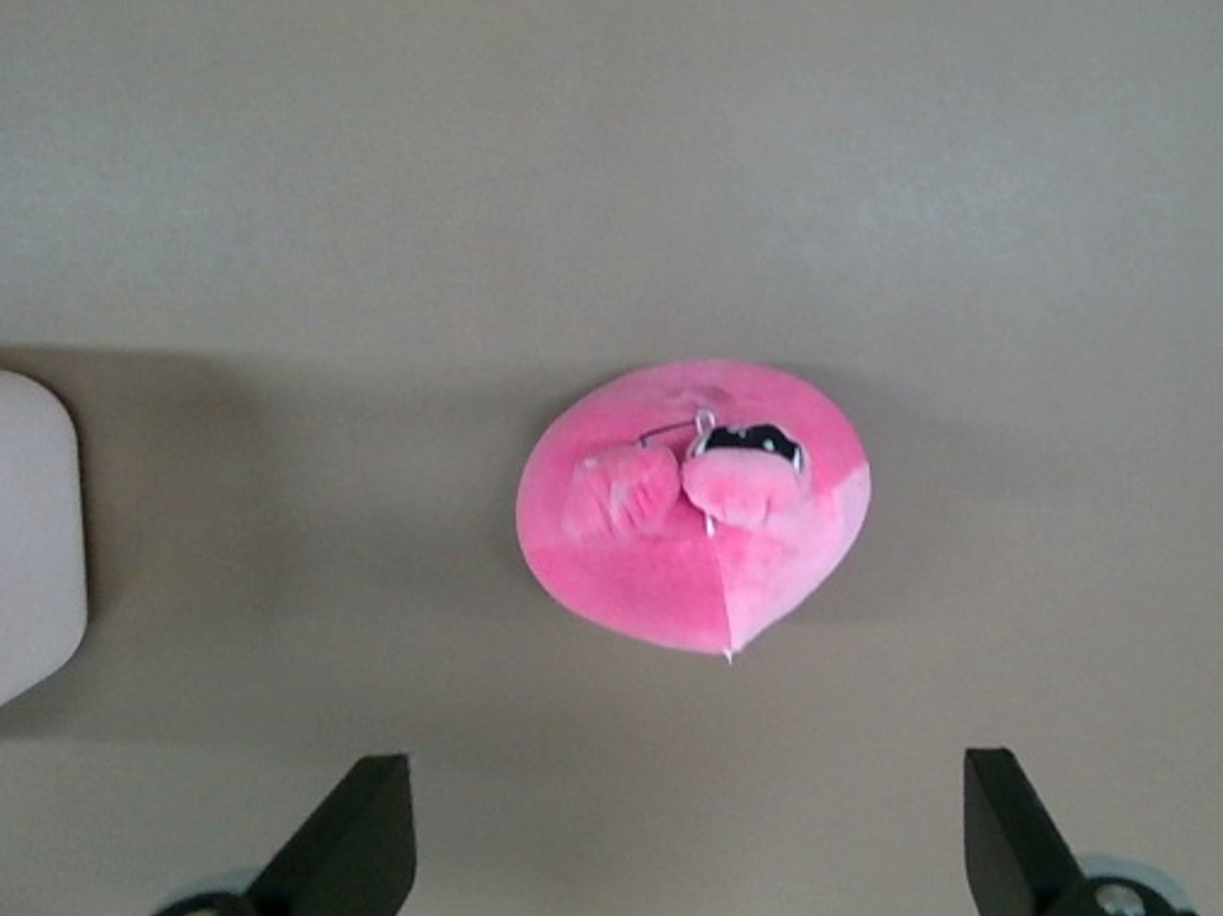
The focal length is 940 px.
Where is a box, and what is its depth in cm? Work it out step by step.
Position in the image: (18, 534)
Endpoints: (29, 379), (29, 689)
Apparent span = 689 - 379 = 310 px
Physical span ~ 18.2 cm
Distance from the camera = focal length * physical span / apparent span = 940 * 18.2 / 310 = 55.2 cm
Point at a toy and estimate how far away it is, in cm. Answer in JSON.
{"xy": [701, 510], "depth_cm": 42.4}
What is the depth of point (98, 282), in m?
0.57
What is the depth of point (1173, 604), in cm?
58.5
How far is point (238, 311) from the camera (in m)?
0.57
